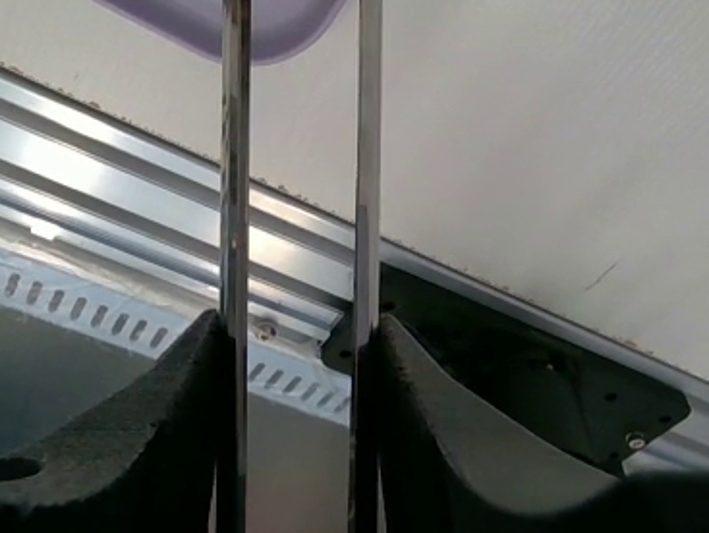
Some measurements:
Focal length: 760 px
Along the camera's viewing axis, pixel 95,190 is 321 mm out.
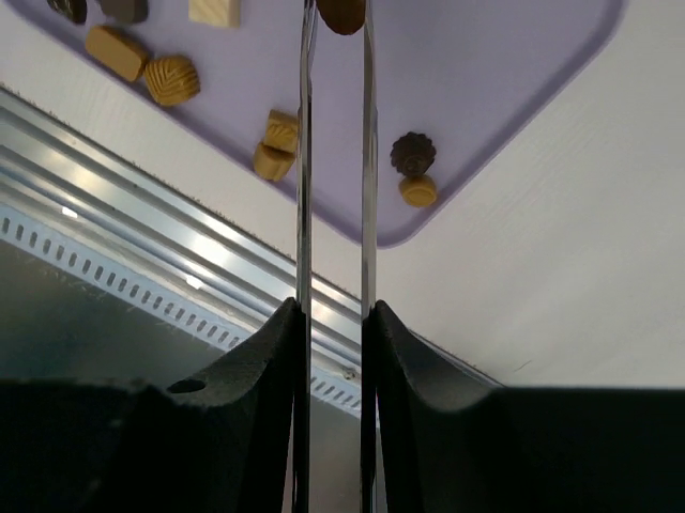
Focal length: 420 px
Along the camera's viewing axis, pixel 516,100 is 257 mm out.
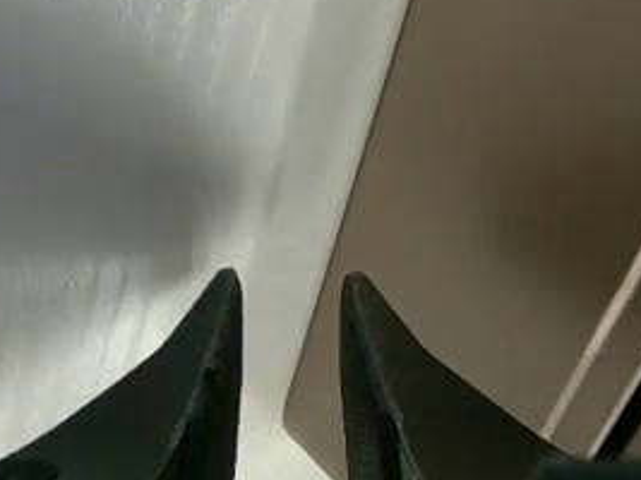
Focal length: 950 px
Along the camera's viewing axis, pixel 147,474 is 76 mm out.
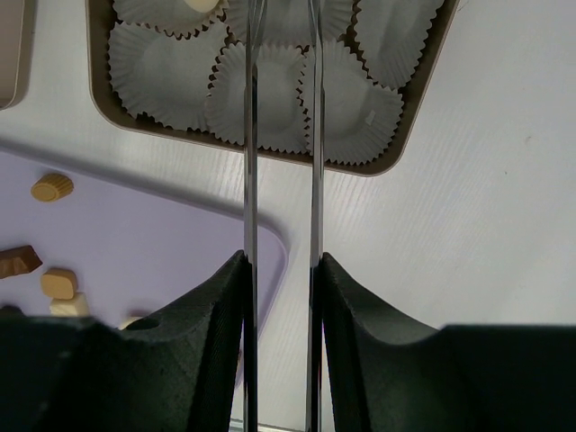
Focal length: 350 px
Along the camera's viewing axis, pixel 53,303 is 312 mm out.
